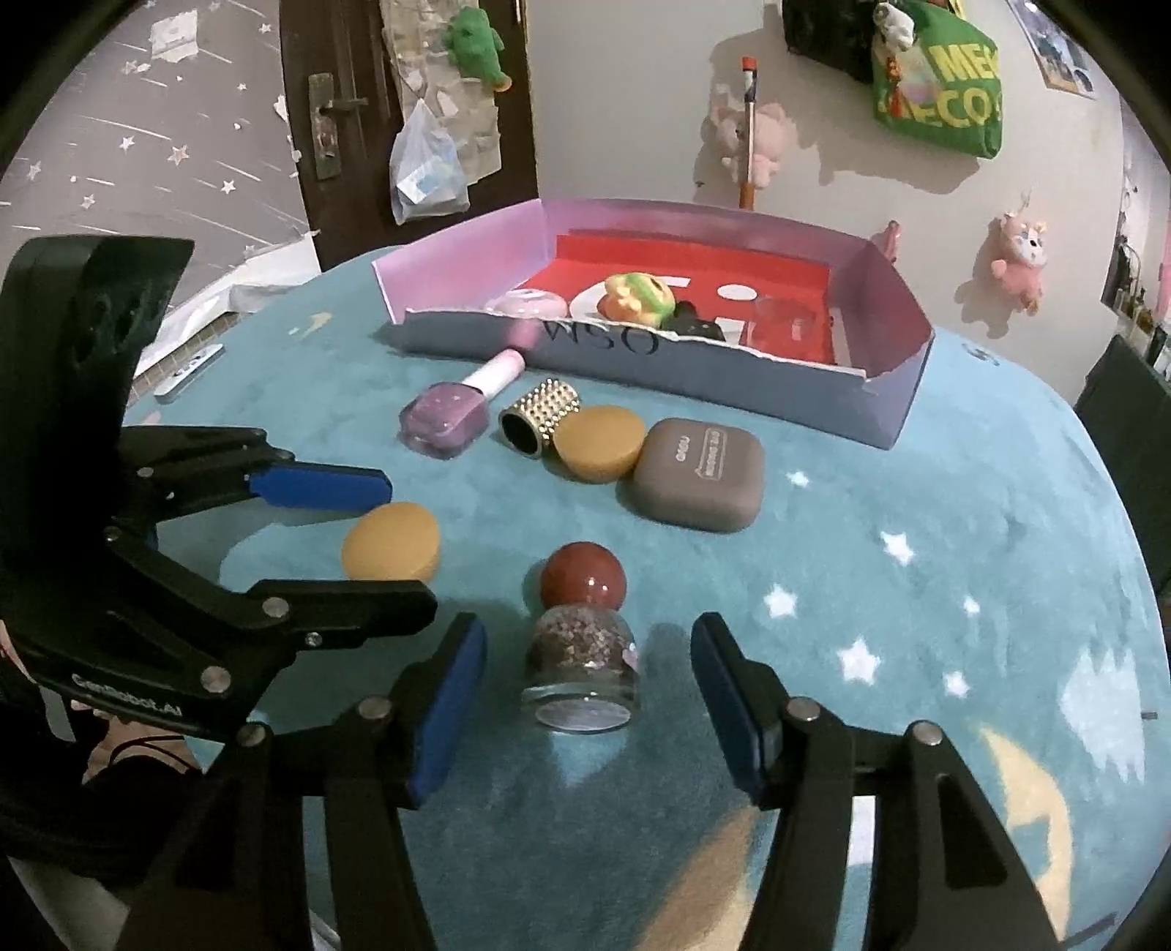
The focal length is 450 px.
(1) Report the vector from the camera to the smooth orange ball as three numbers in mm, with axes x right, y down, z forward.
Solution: (-1, 19, 128)
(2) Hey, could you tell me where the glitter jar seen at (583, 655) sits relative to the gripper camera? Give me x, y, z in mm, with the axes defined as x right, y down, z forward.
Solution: (-1, 34, 101)
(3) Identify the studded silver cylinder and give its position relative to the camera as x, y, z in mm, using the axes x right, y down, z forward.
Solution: (-23, -36, 181)
